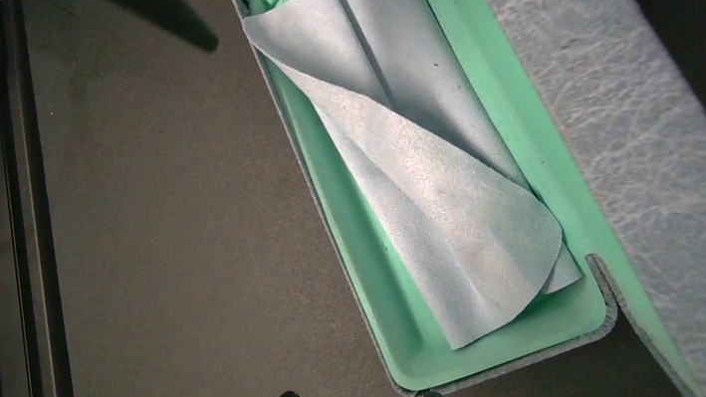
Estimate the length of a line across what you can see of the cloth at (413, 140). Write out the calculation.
True size: about 4.7 cm
Edge pixels: (355, 179), (477, 99)
Size in pixels = sqrt((477 - 355)^2 + (179 - 99)^2) = 146 px
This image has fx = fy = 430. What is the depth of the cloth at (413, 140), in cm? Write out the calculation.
Depth = focal length * true size / size in pixels = 430 * 4.7 / 146 = 13.8 cm
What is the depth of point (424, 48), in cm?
13.6
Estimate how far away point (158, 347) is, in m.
0.182
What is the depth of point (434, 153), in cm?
12.4
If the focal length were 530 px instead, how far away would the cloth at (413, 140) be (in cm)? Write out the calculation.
Depth = focal length * true size / size in pixels = 530 * 4.7 / 146 = 17.1 cm
